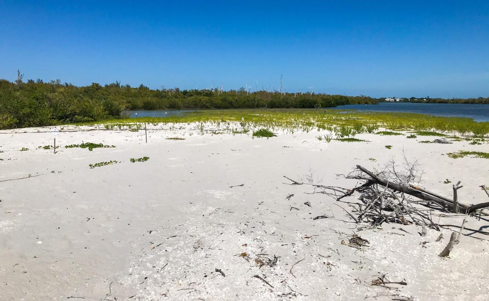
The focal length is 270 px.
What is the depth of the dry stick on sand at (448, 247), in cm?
364.3
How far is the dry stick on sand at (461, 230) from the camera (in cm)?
398.0
